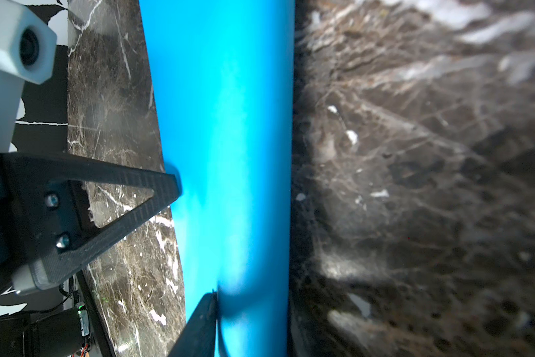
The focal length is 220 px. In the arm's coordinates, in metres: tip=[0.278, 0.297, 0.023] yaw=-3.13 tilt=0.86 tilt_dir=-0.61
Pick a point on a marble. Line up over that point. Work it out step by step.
Marble: pixel (133, 278)
Where the gripper would land: (249, 301)
Gap right in the image ~ -0.177 m
Gap up in the image ~ -0.050 m (as if seen from straight overhead; perspective puts the point's pixel above the landing spot)
Image right, in the arm's axes = (cos(yaw), sin(yaw)) = (cos(-3.13), sin(-3.13)) = (-1.000, -0.012)
Image up, in the arm's axes = (-sin(yaw), cos(yaw)) = (0.012, -1.000)
Move = gap right * image right + gap up * image up = -0.177 * (-1.000, -0.012) + (-0.050) * (0.012, -1.000) = (0.176, 0.052) m
Goal = tip + move = (0.278, 0.297) + (0.176, 0.052) = (0.454, 0.349) m
Distance to move = sqrt(0.176**2 + 0.052**2) = 0.184 m
Lined up before the move (within 0.02 m)? 0.184 >= 0.02, so no
